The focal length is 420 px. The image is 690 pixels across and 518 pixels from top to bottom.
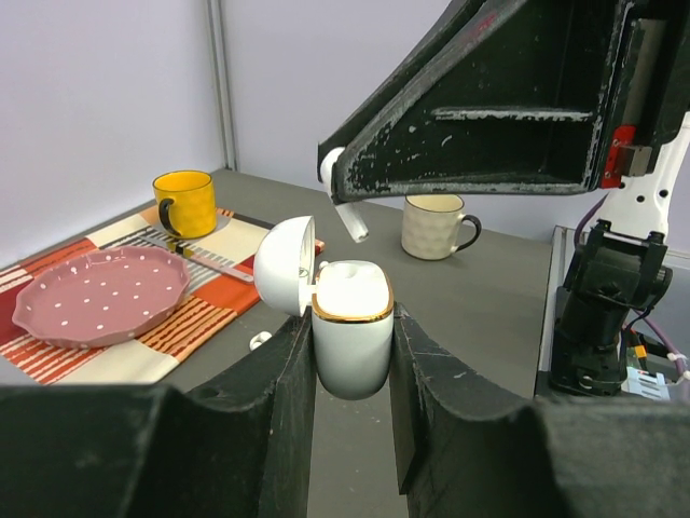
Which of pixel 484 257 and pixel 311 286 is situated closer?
pixel 311 286

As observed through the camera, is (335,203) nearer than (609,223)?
Yes

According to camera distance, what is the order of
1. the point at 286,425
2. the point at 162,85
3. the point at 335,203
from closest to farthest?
the point at 286,425
the point at 335,203
the point at 162,85

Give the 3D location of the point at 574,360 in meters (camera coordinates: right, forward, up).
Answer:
(0.246, 0.460, -0.111)

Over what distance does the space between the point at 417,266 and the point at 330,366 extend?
542mm

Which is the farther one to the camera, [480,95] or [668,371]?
[668,371]

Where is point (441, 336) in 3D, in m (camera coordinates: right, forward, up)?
(0.110, 0.509, -0.092)

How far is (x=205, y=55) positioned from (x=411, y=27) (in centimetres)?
43.5

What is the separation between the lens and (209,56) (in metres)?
0.876

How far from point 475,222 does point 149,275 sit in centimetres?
46.4

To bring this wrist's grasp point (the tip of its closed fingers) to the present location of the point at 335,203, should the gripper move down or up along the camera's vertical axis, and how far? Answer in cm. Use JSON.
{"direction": "up", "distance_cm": 3.7}

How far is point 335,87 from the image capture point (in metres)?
0.815

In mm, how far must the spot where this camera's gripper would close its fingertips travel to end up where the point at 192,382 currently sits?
344

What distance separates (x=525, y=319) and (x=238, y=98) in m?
0.746

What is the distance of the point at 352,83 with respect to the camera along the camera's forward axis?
2.617ft

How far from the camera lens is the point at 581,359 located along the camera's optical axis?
0.461 metres

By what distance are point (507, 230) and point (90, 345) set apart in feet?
2.300

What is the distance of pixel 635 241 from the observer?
40.7 cm

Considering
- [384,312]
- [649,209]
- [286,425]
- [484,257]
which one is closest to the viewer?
[286,425]

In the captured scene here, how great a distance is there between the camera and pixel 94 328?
1.569ft

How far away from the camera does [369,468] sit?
1.187 ft

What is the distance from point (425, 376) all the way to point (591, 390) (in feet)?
1.434

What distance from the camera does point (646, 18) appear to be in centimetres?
11.5

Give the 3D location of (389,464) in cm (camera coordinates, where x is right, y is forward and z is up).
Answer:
(3.4, 36.6, -17.9)

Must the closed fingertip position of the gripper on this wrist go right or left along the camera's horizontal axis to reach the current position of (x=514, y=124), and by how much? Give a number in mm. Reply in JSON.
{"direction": "right", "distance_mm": 51}

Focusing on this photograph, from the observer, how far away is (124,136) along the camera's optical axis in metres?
0.745

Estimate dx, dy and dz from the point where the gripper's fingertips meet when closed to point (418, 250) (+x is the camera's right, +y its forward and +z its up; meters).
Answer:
(0.104, 0.500, 0.033)
